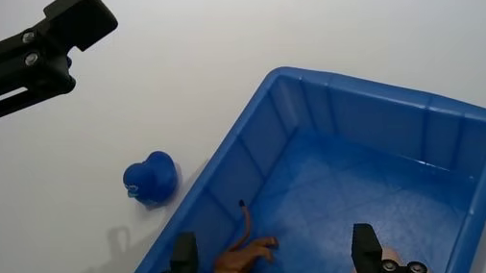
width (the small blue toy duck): 4.7 centimeters.
